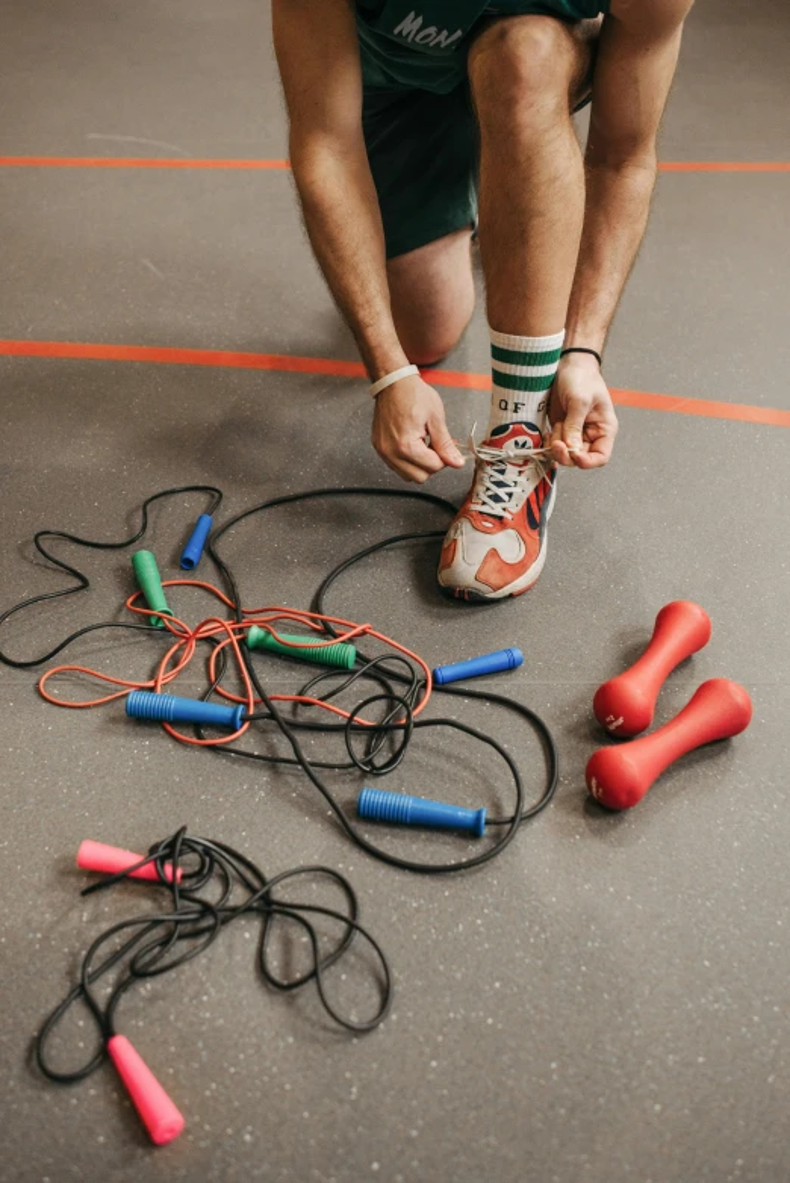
| sensor-to-blue jump rope handle at (x=418, y=811) distance (cm) | 143 |
| d(the white athletic sock at (x=522, y=377), the red dumbbell at (x=668, y=743)) (cm) | 49 |
| 3D dist pixel (x=345, y=209) to the blue jump rope handle at (x=418, y=811) (cm) | 77 |
| distance from pixel (x=389, y=984) to pixel (x=571, y=952) (cm) | 19 |
